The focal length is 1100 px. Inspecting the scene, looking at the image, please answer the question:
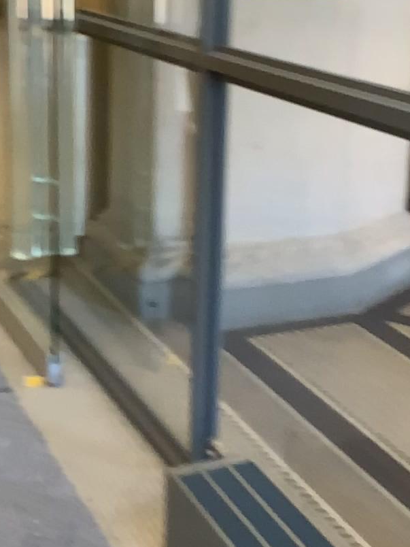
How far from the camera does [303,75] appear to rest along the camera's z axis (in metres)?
2.11

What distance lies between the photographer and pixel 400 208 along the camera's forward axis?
467 cm

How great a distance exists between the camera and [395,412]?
347 centimetres

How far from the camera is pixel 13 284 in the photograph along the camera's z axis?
4.51 meters

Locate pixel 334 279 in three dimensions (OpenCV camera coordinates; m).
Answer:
(0.51, 0.02, 4.30)

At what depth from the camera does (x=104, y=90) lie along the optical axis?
4.19 meters

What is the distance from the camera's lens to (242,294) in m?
4.14

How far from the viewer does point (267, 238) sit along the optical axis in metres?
4.18

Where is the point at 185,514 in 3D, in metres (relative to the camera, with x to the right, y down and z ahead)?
(-0.04, 0.49, 2.30)

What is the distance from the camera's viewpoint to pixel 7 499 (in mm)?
2853

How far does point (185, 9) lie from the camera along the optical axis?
11.8 feet
